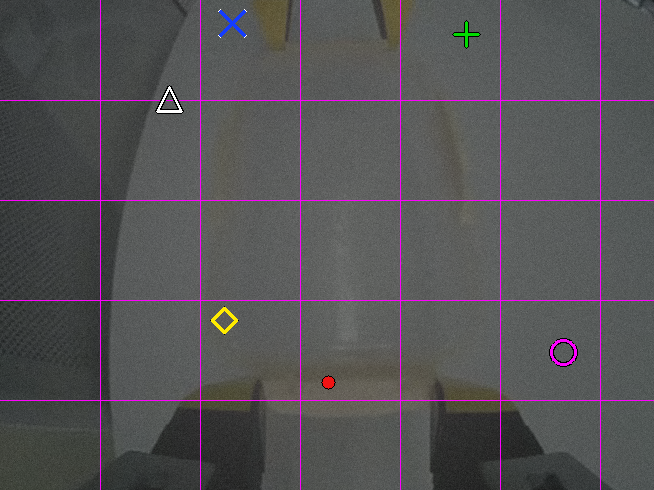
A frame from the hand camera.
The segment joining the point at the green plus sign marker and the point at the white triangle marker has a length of 32 cm.
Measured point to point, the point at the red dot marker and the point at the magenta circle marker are 18 cm apart.
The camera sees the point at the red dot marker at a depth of 12 cm.
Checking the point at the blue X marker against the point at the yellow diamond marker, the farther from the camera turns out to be the point at the blue X marker.
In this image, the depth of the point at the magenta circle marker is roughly 19 cm.
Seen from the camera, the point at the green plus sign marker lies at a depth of 31 cm.
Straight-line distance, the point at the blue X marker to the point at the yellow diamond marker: 31 cm.
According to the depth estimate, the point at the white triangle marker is 27 cm from the camera.
